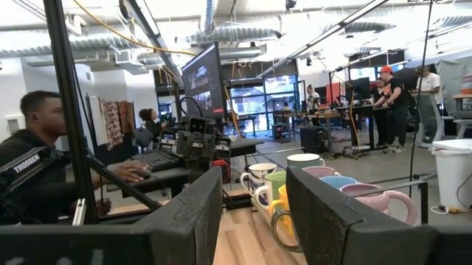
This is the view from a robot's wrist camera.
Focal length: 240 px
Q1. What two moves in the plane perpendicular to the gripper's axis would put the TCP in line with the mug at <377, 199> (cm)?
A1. right: 23.9 cm and down: 19.7 cm

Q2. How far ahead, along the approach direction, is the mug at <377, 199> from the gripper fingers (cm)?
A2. about 25.0 cm

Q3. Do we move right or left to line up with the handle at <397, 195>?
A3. right

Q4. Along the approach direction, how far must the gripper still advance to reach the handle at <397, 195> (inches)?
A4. about 10.1 in

